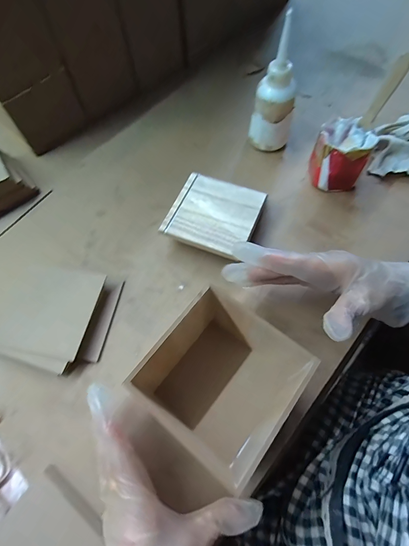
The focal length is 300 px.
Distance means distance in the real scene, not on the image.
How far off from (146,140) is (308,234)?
0.301 m

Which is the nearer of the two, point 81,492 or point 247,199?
point 81,492

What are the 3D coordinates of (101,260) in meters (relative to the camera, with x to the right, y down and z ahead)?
(-0.141, -0.018, 0.403)

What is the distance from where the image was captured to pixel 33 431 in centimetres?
31.2

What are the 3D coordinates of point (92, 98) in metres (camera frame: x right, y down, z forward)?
(-0.197, -0.305, 0.507)

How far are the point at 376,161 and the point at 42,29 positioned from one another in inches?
19.78

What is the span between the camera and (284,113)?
424 millimetres

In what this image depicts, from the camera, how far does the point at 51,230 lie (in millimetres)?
418

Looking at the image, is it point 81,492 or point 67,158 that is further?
point 67,158

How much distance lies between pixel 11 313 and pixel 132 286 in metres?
0.152

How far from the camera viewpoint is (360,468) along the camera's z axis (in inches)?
12.80

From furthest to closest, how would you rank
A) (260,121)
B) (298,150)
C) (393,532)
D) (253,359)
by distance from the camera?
1. (298,150)
2. (260,121)
3. (253,359)
4. (393,532)

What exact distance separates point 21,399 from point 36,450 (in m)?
0.056

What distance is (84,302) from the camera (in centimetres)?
35.9

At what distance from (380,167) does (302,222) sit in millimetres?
152

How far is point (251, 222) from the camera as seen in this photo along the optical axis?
1.217 ft

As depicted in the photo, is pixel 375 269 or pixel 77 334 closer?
pixel 375 269

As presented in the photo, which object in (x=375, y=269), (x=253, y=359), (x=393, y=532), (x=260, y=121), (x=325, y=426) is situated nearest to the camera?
(x=393, y=532)

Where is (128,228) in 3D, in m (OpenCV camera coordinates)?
(-0.112, -0.065, 0.428)

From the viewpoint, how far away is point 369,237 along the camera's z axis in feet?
1.319

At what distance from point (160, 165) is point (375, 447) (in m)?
0.466

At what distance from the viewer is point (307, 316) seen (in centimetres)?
35.6

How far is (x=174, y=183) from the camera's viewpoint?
0.444 metres
